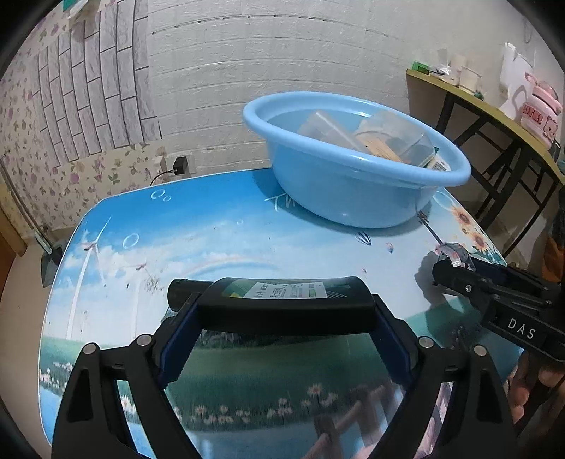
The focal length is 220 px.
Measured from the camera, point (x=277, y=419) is 98 millimeters away.
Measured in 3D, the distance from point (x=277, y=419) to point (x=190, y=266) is 139 millimeters.
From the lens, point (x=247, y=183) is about 262 millimeters away.
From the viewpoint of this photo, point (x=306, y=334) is 101 millimeters away.
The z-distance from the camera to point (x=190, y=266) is 175 millimeters.
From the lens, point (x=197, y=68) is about 480 millimeters away.
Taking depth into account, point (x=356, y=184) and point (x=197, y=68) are 661 millimeters apart.
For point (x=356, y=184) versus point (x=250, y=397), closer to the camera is point (x=250, y=397).
